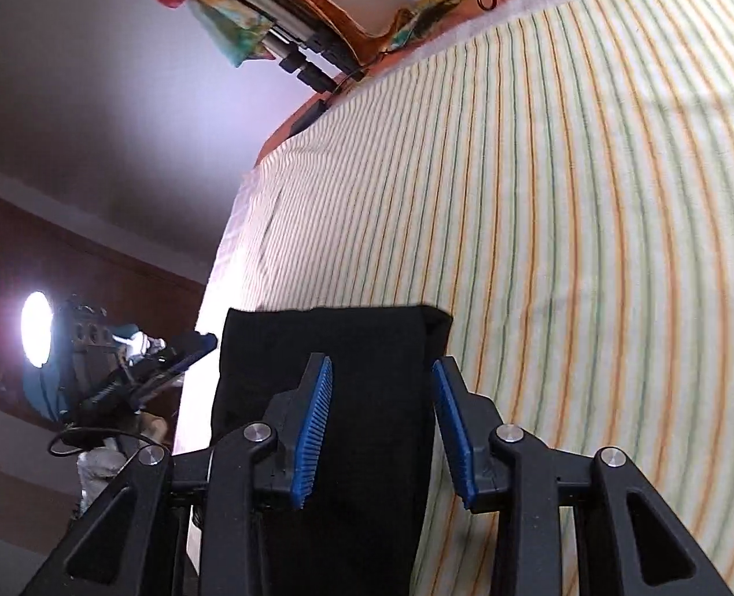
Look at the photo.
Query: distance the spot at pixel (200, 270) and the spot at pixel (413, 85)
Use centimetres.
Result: About 160.8cm
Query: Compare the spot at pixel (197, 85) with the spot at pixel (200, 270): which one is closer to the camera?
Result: The spot at pixel (197, 85)
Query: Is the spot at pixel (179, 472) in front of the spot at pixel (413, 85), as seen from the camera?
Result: Yes
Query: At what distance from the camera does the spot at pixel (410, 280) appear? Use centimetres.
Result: About 16.6cm
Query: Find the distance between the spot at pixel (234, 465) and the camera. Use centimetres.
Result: About 6.8cm
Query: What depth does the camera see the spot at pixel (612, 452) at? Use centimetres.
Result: About 6.5cm
